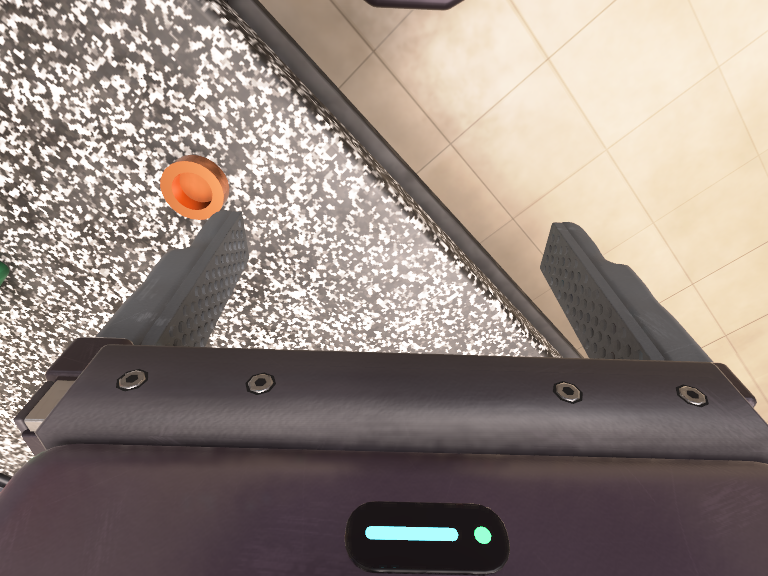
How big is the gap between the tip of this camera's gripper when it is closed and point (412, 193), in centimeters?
31.8

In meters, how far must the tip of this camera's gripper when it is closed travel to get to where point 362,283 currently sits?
0.31

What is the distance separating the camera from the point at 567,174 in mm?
1227

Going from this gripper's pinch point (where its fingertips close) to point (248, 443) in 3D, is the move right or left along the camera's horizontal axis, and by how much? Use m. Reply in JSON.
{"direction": "left", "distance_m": 0.024}

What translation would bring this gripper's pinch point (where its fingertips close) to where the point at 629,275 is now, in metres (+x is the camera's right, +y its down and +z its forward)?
(0.067, 0.014, -0.035)

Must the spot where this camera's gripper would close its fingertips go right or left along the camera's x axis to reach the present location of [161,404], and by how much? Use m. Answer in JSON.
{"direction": "left", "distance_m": 0.039}

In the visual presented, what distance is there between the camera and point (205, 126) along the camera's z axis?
38.2 centimetres

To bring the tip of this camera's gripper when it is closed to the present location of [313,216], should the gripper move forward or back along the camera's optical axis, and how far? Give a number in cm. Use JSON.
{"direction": "forward", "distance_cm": 26.7}

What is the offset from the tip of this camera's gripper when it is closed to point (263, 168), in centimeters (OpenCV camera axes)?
(-11.6, -9.2, 24.0)

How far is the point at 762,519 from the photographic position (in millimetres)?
55

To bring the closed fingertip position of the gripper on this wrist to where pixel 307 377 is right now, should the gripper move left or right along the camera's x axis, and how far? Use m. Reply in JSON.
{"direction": "left", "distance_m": 0.017}

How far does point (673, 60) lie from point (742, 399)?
1318 millimetres

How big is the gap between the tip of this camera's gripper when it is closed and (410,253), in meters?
0.29

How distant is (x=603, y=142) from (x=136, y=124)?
45.71 inches

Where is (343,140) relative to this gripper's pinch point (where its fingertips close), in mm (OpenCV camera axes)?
(-41, -115, 231)

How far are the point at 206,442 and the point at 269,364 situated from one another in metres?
0.02

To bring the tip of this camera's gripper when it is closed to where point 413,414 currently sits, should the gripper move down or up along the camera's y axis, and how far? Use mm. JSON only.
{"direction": "down", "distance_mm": 37}

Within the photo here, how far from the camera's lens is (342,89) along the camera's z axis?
3.622 feet

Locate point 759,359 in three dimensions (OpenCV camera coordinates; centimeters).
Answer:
(139.3, 26.5, 162.2)

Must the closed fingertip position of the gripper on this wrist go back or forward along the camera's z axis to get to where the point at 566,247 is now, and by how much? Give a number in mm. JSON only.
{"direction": "back", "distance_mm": 18}
